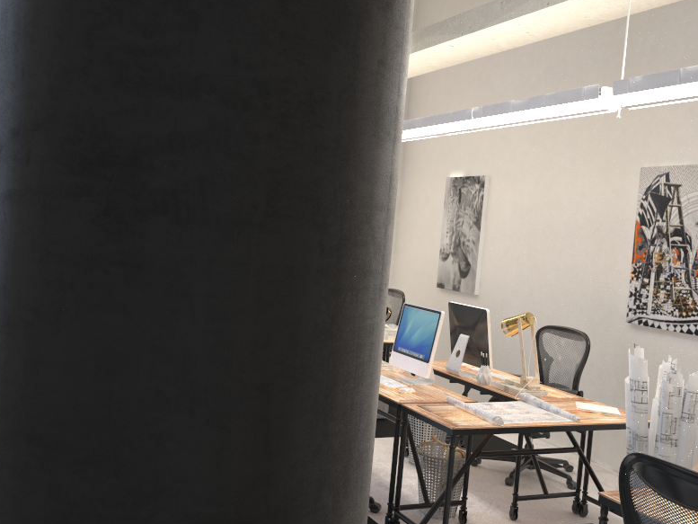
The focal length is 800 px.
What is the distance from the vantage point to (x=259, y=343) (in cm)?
82

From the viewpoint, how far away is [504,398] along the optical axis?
4.91m

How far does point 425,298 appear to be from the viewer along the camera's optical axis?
8809 mm

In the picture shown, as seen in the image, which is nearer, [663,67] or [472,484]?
[472,484]

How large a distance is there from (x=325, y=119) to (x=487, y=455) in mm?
3716

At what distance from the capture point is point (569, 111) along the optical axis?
441cm

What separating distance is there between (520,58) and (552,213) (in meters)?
1.61

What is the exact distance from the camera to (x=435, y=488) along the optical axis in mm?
4926

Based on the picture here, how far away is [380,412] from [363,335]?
4.25m

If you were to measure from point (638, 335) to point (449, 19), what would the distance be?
2.75 m

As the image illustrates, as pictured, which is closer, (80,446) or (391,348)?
(80,446)

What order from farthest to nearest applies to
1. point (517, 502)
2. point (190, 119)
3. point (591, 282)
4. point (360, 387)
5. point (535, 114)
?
point (591, 282)
point (517, 502)
point (535, 114)
point (360, 387)
point (190, 119)

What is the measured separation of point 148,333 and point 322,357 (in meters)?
0.19

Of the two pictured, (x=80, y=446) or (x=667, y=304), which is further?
(x=667, y=304)

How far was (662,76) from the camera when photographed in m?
3.71

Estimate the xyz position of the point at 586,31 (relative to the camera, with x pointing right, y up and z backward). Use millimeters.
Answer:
(2017, 1956, -6688)

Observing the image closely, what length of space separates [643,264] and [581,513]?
196 cm

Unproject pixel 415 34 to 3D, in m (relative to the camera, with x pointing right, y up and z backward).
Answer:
(0.53, 1.79, -6.25)

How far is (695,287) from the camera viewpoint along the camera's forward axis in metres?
5.43

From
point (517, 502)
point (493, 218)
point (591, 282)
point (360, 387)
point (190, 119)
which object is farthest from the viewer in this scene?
point (493, 218)

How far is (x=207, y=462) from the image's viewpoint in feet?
2.66

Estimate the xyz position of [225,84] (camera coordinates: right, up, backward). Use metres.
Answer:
(-0.12, 0.18, -0.79)

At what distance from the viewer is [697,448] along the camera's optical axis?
403cm
